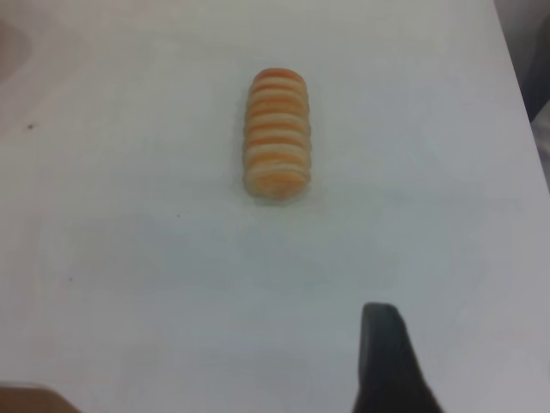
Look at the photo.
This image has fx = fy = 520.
- measured depth of the surface at (327, 197): 494 millimeters
- the surface at (357, 18) z-depth: 621 millimeters
- depth at the surface at (41, 169): 489 millimeters
- the surface at (129, 154)–the surface at (461, 245) distance: 322 millimeters
- the surface at (98, 39) range from camera: 578 millimeters
